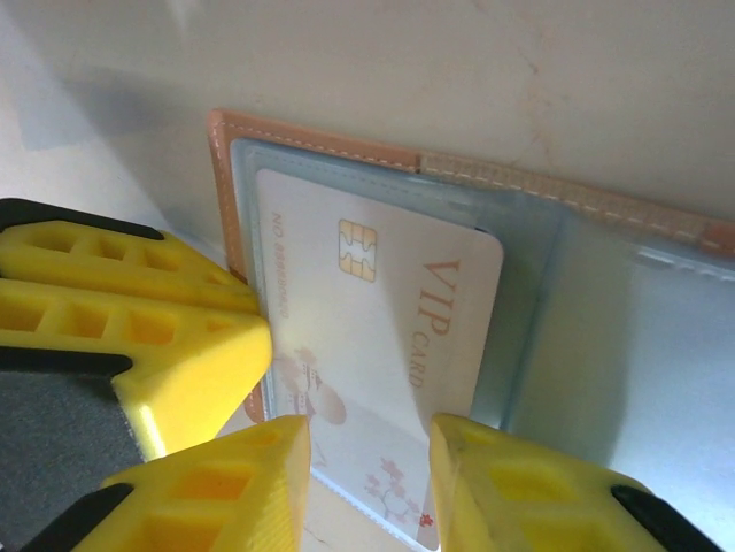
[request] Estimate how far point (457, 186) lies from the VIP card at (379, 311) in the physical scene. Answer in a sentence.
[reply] I'd say 0.031 m.
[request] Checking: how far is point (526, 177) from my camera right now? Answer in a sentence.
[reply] Its depth is about 0.071 m.
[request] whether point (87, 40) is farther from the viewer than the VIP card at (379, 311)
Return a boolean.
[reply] True
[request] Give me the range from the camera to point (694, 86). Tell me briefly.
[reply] Depth: 0.055 m.
